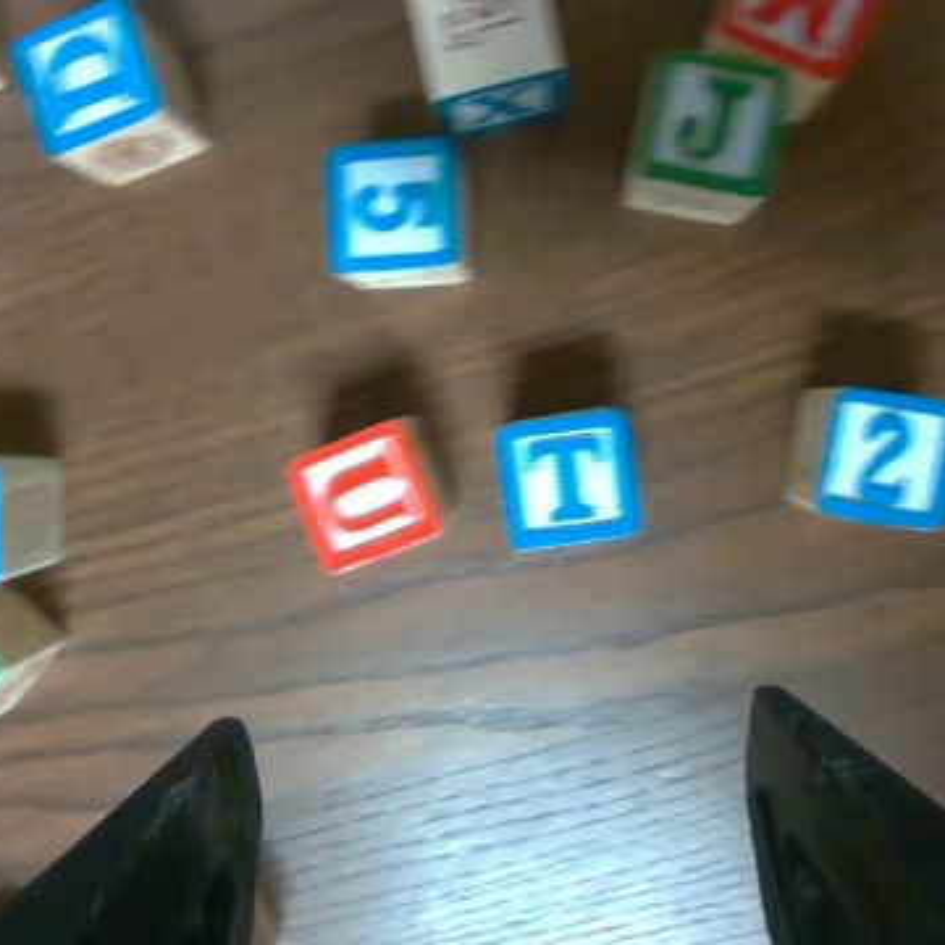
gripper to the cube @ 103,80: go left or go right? Pretty sure it's left.
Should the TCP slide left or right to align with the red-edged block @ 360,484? For the red-edged block @ 360,484, it's left.
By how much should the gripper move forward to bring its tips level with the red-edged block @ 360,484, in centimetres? It's 11.4 cm.
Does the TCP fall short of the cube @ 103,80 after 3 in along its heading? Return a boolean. True
